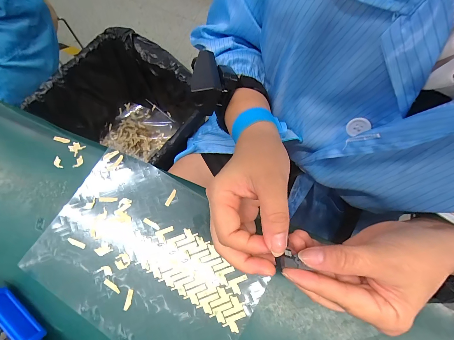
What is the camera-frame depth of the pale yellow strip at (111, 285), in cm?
25.5
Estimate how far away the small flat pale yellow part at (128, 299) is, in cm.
24.8
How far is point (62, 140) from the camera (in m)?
0.298
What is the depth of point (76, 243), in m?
0.264
